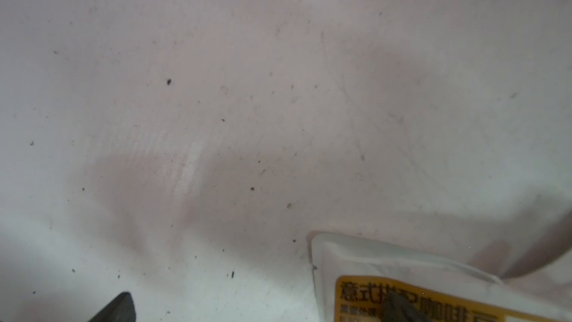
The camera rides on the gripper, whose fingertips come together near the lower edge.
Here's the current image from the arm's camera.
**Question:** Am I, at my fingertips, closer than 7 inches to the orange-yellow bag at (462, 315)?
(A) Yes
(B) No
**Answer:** A

